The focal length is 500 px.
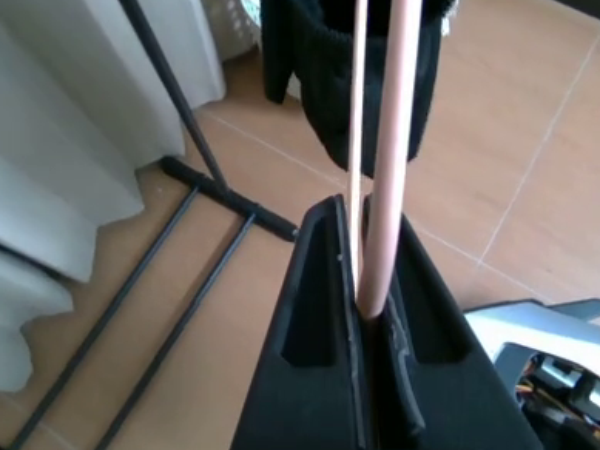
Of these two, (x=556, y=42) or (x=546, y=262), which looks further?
(x=556, y=42)

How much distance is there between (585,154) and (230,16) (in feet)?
3.12

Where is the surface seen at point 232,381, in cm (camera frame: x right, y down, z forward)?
(-14.9, 34.6, 110.3)

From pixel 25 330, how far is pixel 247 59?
0.90m

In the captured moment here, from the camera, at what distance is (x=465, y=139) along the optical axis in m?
1.29

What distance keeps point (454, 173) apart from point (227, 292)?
2.076ft

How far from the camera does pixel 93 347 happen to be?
1152 mm

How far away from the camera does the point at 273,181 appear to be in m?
1.27

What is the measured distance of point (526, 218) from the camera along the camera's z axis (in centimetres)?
119.9

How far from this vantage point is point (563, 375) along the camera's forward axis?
0.88 metres

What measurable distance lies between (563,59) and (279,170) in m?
0.83

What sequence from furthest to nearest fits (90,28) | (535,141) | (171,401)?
(535,141), (171,401), (90,28)

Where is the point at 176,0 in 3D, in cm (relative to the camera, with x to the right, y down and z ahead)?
(-24.4, -44.4, 100.8)

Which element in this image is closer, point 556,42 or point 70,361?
point 70,361

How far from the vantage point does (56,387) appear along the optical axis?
111.9 cm

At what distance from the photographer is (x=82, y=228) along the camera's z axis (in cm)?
113.3

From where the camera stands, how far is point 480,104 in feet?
4.34

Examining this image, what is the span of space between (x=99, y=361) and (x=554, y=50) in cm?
141.7

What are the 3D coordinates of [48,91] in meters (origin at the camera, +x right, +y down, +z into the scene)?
(-0.426, -0.226, 0.867)

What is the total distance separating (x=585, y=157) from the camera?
1240mm

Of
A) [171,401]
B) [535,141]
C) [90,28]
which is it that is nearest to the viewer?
[90,28]

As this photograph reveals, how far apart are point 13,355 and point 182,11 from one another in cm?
81.0

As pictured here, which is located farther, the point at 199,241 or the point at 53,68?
the point at 199,241
